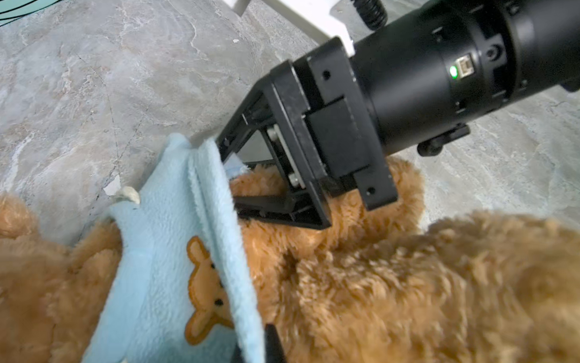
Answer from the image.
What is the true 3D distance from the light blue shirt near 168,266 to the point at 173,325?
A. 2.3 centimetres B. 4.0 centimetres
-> A
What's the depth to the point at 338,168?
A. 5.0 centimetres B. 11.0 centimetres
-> B
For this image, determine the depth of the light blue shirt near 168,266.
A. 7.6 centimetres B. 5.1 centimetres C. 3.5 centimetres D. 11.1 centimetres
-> D
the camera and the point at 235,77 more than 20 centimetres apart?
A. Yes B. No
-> A
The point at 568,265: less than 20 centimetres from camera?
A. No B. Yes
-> B
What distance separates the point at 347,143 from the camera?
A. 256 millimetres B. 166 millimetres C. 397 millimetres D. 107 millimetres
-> D
